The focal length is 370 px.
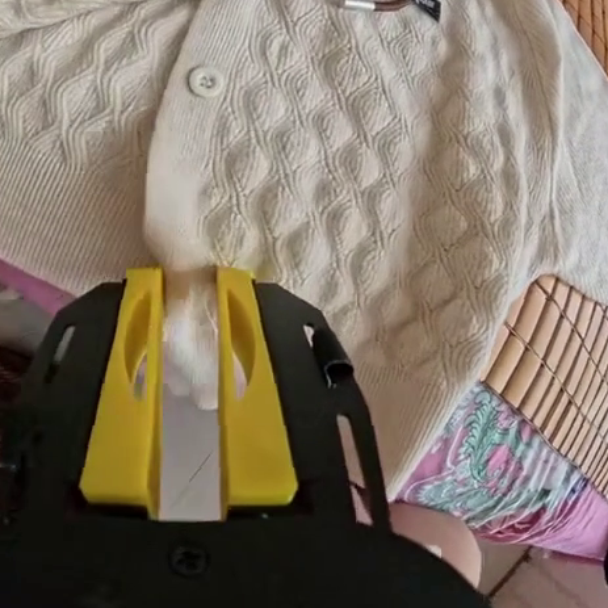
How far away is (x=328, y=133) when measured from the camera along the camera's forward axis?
0.147 meters

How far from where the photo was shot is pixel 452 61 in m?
0.160

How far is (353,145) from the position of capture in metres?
0.151

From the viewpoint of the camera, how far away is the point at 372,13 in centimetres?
13.8

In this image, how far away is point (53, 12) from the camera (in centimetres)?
9.4

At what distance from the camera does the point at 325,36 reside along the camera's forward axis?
136 mm

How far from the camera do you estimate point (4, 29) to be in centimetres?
8.9
